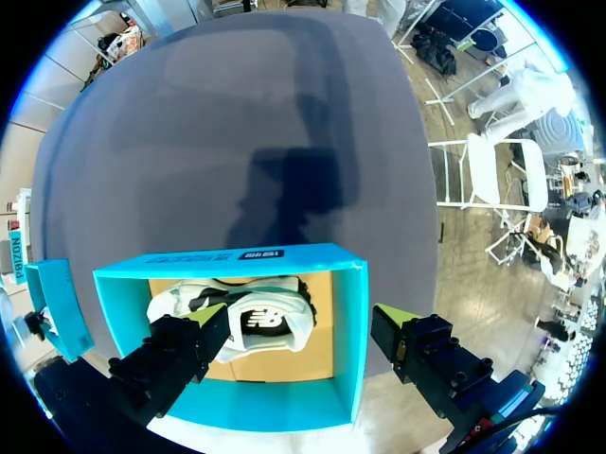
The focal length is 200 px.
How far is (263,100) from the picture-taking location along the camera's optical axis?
0.31m

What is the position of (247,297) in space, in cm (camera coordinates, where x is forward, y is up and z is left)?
(25.0, -8.8, 7.2)

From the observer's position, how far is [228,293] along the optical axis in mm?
271

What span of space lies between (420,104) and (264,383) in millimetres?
1825

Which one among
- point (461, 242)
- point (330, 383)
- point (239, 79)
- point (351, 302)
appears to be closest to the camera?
point (351, 302)

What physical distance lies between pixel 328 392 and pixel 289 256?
0.991 feet

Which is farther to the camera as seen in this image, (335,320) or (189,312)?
(335,320)

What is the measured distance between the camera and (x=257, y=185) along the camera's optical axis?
0.32m

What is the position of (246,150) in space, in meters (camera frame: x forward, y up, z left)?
(0.310, 0.136, 0.093)

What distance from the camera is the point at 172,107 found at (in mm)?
289

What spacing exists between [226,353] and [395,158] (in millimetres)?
423

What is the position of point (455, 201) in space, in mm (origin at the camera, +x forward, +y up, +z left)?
(1207, 229, -1196)

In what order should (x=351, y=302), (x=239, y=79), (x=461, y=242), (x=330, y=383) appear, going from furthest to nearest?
(x=461, y=242), (x=330, y=383), (x=239, y=79), (x=351, y=302)

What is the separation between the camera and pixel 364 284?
192 millimetres

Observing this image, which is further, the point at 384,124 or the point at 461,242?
the point at 461,242

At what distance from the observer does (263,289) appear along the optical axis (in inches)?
10.96

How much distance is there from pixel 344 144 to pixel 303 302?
0.27 m

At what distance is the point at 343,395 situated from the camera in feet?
0.86

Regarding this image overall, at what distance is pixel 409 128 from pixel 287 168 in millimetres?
271

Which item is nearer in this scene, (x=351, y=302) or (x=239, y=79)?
(x=351, y=302)

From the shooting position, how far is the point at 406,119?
0.33m

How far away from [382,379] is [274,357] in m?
1.54

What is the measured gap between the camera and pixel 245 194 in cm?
31.5
